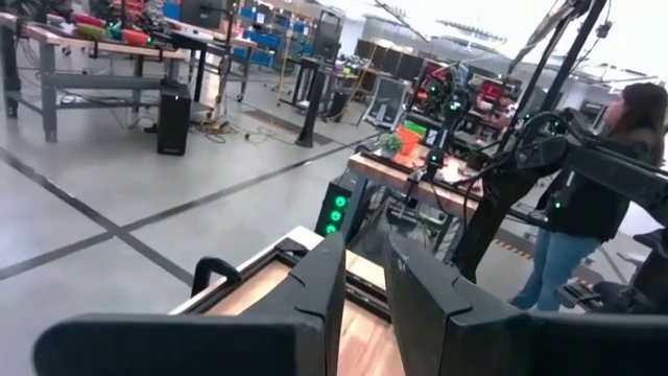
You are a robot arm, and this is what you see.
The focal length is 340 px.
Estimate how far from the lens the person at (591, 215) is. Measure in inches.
62.0 in

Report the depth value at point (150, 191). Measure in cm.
261.8 cm

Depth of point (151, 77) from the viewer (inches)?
134.8 in

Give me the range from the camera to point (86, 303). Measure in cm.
155.8 cm

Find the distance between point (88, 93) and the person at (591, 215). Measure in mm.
4204 mm

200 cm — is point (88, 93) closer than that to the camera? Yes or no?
no

